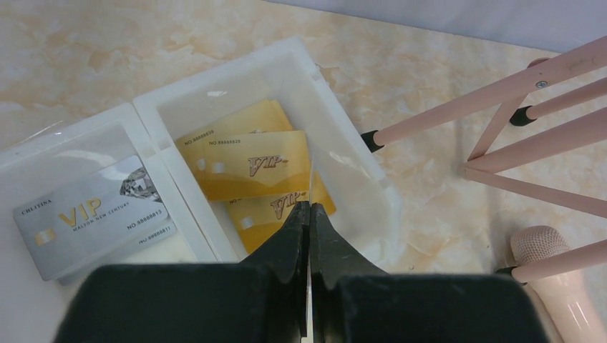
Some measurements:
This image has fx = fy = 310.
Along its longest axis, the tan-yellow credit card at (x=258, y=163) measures 8.5 cm.
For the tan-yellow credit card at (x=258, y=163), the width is 5.2 cm.
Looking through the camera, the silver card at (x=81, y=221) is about 21.4 cm away.
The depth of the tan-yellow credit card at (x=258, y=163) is 25.4 cm.
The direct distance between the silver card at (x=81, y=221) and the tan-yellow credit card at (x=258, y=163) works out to 13.1 cm.
